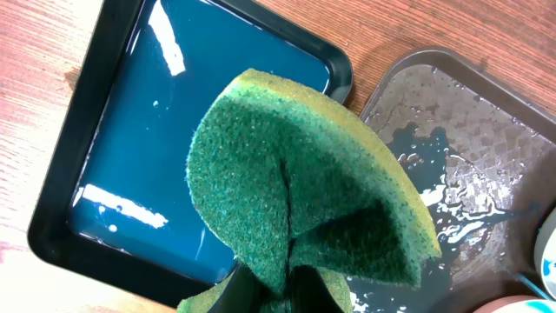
Give me the depth of the spot at pixel 193,279. Answer: about 29.7 centimeters
I'd like to know the distance between the spot at pixel 326,245 and the spot at pixel 248,51. Answer: about 20.7 centimeters
the camera and the spot at pixel 438,276 more than 10 centimeters apart? Answer: yep
